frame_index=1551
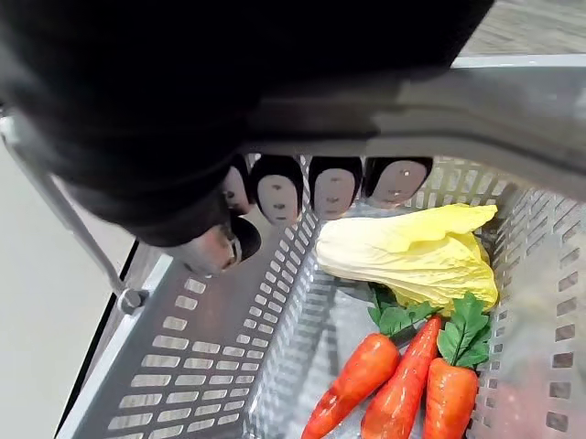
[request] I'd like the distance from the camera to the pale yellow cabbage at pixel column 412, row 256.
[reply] About 25.8 centimeters.
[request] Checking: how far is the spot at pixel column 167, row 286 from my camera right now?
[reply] Around 17.4 centimeters.
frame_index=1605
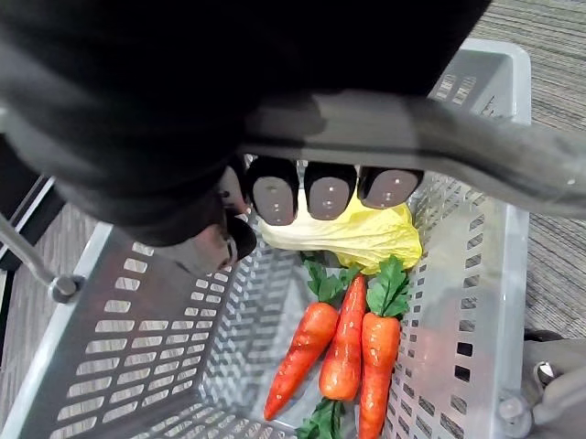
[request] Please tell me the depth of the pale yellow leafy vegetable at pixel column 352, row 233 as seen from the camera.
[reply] Maybe 28.8 centimeters.
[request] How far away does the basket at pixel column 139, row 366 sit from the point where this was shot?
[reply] Looks like 24.3 centimeters.
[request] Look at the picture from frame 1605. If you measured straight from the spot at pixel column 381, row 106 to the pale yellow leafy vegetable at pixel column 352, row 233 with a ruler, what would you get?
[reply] Just about 23.3 centimeters.
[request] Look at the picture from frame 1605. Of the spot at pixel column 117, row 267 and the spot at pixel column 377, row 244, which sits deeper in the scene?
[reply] I think the spot at pixel column 377, row 244.
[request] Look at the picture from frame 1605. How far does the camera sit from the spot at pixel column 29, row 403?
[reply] Roughly 15.8 centimeters from the viewpoint.
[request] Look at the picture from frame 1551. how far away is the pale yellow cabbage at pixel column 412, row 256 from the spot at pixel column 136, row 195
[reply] Approximately 25.0 centimeters.
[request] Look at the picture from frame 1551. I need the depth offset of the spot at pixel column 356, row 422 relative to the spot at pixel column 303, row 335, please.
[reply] Depth difference is -4.8 centimeters.
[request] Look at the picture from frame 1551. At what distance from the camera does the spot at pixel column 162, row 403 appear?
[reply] About 19.4 centimeters from the camera.
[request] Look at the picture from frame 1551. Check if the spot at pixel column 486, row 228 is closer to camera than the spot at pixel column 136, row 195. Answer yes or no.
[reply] no
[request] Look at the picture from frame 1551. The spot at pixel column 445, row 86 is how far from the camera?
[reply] About 5.5 centimeters from the camera.
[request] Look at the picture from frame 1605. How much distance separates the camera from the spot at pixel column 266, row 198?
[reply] The camera is 9.4 centimeters from the spot at pixel column 266, row 198.
